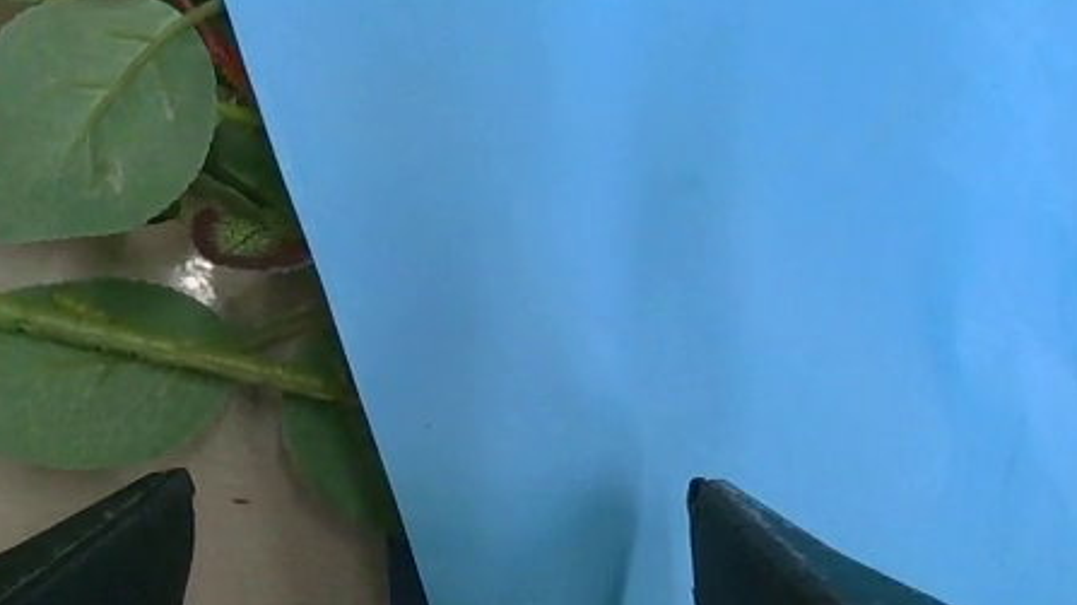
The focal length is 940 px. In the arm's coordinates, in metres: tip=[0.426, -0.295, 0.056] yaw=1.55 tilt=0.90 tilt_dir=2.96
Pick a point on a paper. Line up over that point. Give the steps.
Paper: pixel (755, 124)
Going straight down, the gripper lands at: (433, 493)
Offset right in the image: about 0.067 m
Offset up in the image: about 0.069 m
Image right, in the arm's axes = (cos(yaw), sin(yaw)) = (cos(1.55), sin(1.55)) = (0.021, 1.000)
Image up, in the arm's axes = (-sin(yaw), cos(yaw)) = (-1.000, 0.021)
Move = offset right * image right + offset up * image up = 0.067 * (0.021, 1.000) + 0.069 * (-1.000, 0.021) = (-0.068, 0.068) m
Goal = tip + move = (0.426, -0.295) + (-0.068, 0.068) = (0.358, -0.227) m
Distance to move = sqrt((-0.068)^2 + 0.068^2) = 0.096 m
Lined up before the move (within 0.02 m)? 0.096 >= 0.02, so no
